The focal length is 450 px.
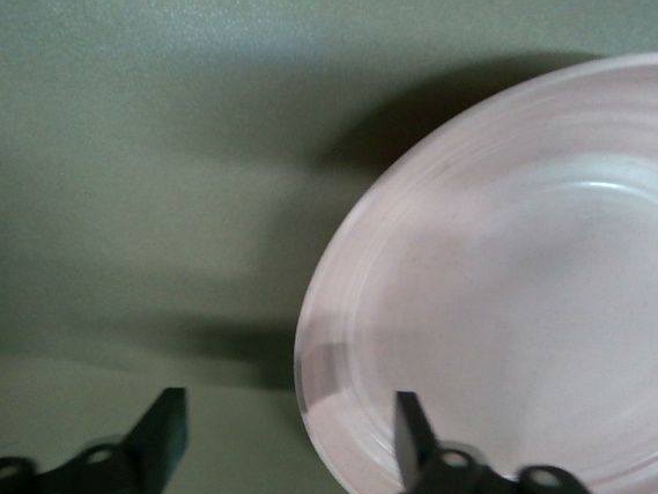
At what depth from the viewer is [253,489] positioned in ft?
0.69

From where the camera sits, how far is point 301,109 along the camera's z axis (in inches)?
5.70

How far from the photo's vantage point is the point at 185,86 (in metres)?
0.14

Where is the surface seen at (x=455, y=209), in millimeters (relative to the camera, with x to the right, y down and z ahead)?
(43, -13, 155)

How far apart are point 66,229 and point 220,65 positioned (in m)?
0.08

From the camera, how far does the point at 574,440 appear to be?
0.20 meters

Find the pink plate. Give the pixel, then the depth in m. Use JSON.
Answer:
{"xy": [524, 307], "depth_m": 0.172}

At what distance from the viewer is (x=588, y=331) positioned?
0.18 m

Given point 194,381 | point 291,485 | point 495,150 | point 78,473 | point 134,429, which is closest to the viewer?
point 78,473

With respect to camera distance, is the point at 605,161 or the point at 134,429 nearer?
the point at 134,429

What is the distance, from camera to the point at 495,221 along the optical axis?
0.16m

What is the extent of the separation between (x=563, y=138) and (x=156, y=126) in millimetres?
132

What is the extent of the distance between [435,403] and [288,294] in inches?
3.10

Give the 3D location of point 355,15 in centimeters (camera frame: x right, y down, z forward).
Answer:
(0.8, -6.9, 13.4)

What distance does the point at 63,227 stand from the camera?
158mm

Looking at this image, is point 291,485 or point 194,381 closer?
point 194,381

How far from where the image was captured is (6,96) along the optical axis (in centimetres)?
14.0
